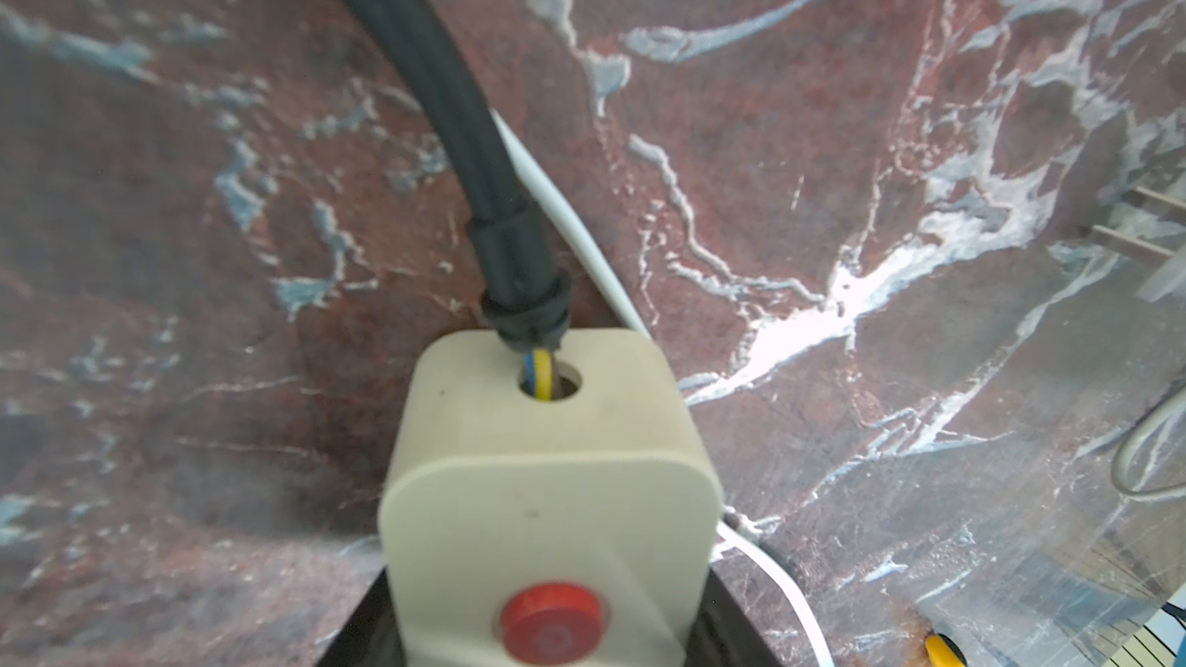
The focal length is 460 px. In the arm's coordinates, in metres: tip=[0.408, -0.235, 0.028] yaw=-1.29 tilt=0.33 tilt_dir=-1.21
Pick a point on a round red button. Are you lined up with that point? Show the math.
Round red button: at (551, 622)
Spot straight below the gripper: (543, 552)
Offset right in the image ≈ -0.007 m
Offset up in the image ≈ 0.018 m (measured in the arm's xy plane; from this camera angle, the point appears below the landing spot)
Image right, in the arm's axes = (cos(yaw), sin(yaw)) = (cos(-1.29), sin(-1.29)) = (0.277, -0.961)
Image up, in the arm's axes = (-sin(yaw), cos(yaw)) = (0.961, 0.277)
Move = offset right × image right + offset up × image up = -0.007 × (0.277, -0.961) + 0.018 × (0.961, 0.277) = (0.015, 0.012) m
New position = tip + move = (0.408, -0.235) + (0.015, 0.012) = (0.423, -0.223) m
Length of the move = √(0.015² + 0.012²) = 0.019 m
Lined up (within 0.02 m)? 0.019 < 0.02, so yes
